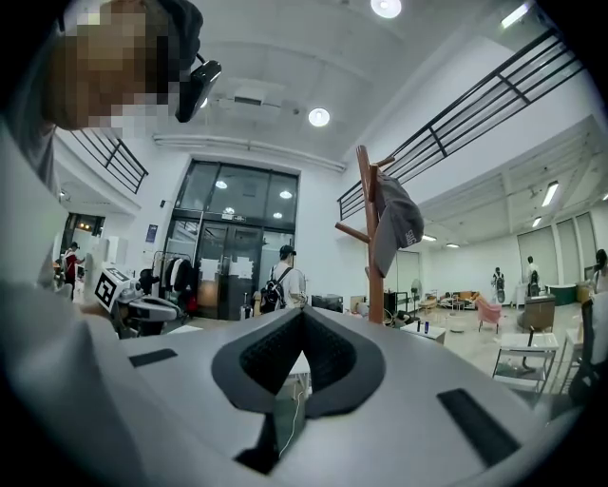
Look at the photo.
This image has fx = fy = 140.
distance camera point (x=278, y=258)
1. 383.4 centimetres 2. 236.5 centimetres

1. 383.4 centimetres

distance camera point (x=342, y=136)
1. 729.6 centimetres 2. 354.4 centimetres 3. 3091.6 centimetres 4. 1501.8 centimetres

2. 354.4 centimetres

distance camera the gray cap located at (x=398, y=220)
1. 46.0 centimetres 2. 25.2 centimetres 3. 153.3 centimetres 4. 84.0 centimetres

2. 25.2 centimetres

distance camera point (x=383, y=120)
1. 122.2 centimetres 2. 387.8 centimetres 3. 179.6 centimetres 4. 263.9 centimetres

4. 263.9 centimetres

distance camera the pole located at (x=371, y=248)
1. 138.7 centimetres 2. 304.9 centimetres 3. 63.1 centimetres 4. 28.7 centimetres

4. 28.7 centimetres

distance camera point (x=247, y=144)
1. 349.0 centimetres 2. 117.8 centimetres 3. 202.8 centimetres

1. 349.0 centimetres

